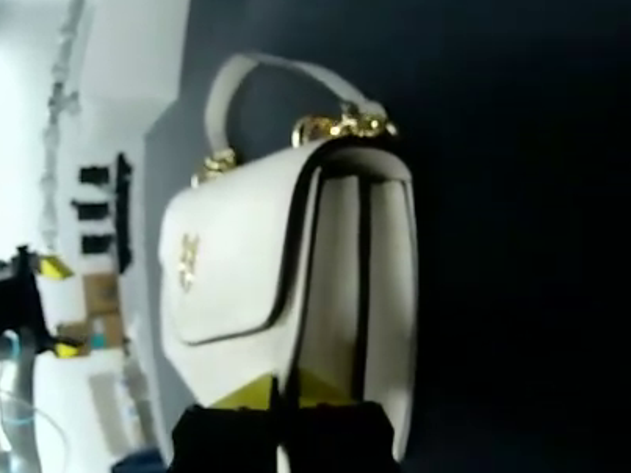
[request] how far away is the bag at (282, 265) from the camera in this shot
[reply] 10.8 cm
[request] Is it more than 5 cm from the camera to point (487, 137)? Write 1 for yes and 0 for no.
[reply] 1
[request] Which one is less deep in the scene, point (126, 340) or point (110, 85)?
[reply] point (110, 85)
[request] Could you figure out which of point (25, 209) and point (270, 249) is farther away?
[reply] point (25, 209)
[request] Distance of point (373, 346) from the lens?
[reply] 13.1 cm
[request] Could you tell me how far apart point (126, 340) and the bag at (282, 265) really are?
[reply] 280.1 cm
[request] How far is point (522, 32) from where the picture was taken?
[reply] 8.0 cm
